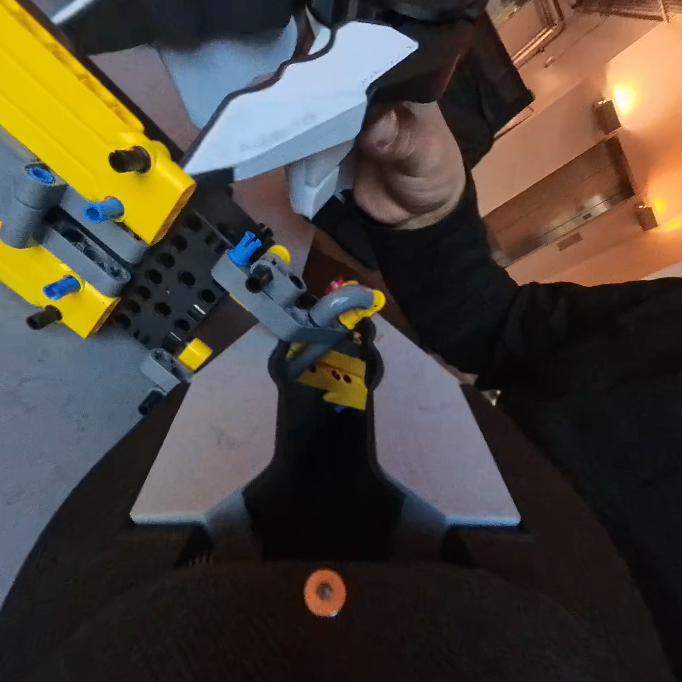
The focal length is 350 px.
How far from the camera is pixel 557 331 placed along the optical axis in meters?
0.33

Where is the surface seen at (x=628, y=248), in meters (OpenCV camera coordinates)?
(3.639, -1.166, 4.686)

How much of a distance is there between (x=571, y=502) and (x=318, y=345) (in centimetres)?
7.8

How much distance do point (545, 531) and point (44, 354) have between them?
0.477ft

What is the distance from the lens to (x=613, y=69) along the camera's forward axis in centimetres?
426.7

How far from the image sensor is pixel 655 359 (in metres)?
0.24

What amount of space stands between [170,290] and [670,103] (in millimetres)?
6165

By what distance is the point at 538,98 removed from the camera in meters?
4.88

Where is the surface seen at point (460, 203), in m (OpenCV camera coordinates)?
(0.082, -0.095, 0.251)

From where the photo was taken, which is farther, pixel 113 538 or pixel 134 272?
pixel 134 272

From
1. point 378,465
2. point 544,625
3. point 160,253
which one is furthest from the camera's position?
point 160,253

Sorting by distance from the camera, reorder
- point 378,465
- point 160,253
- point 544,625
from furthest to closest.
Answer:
point 160,253 > point 378,465 > point 544,625

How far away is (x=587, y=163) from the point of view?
16.180 feet

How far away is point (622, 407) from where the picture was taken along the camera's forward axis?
23.0 cm

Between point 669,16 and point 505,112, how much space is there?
443.6 centimetres

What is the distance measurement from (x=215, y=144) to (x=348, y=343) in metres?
0.07

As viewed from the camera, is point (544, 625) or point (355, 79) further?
point (355, 79)

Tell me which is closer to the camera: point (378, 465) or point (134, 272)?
point (378, 465)

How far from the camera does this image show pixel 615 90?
14.290ft

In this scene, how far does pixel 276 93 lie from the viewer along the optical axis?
104 mm

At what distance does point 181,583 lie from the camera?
0.05m

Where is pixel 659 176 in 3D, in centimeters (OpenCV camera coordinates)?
(392.2, -202.9, 459.1)

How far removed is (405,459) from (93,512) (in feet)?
0.20
